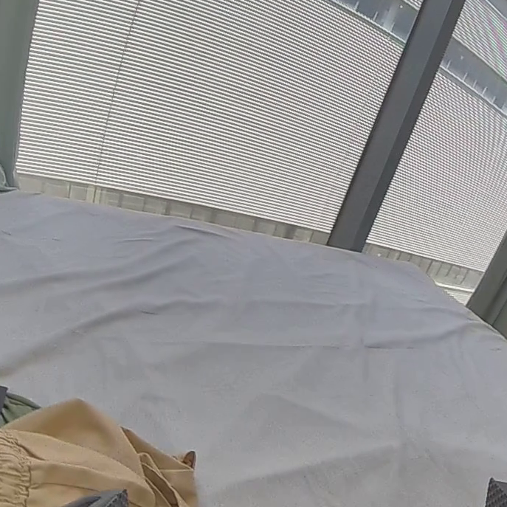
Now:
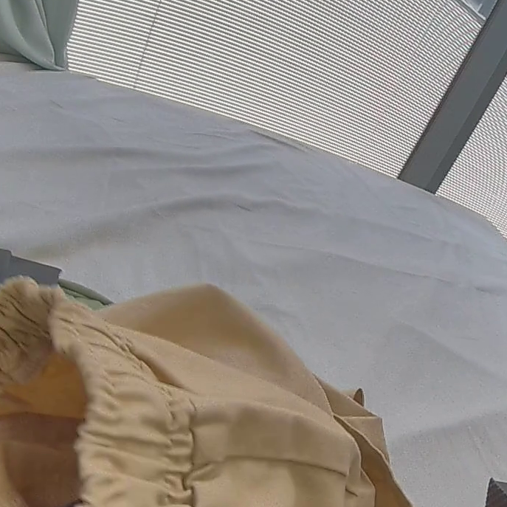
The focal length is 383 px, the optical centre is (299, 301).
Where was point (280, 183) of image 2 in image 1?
[190, 279]
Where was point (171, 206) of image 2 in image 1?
[89, 322]
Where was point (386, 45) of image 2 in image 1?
[296, 126]
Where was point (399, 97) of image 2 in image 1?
[316, 169]
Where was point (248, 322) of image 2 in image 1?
[97, 419]
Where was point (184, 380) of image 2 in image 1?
[38, 453]
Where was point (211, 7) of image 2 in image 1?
[134, 119]
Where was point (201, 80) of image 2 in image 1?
[134, 182]
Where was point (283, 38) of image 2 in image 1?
[201, 136]
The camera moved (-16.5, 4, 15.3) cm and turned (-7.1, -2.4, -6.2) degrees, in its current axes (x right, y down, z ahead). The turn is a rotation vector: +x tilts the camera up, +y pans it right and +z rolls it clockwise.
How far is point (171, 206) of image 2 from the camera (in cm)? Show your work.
Match in image 1: (89, 322)
Lens distortion: too large to triangulate
Estimated depth ≈ 44.1 cm
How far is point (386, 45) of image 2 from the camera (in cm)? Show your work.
Match in image 1: (296, 126)
Lens distortion: too large to triangulate
Estimated depth ≈ 111.5 cm
